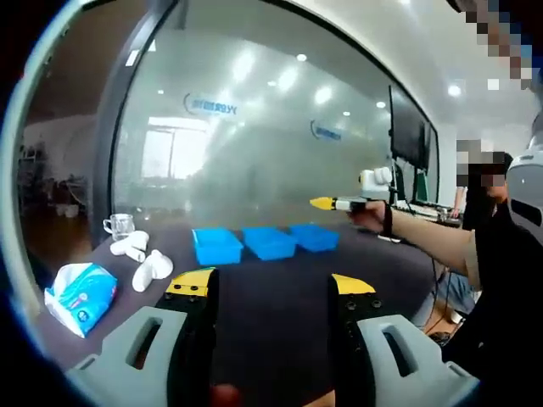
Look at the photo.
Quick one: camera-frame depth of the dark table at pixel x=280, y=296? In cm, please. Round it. 31 centimeters
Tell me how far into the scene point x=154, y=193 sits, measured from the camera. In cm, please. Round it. 60 centimeters
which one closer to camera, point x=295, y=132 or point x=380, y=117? point x=295, y=132
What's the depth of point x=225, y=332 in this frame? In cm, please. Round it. 19 centimeters
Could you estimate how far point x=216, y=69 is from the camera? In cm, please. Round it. 64 centimeters
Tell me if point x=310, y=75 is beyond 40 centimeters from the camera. yep
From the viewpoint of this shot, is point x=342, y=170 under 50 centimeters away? nope
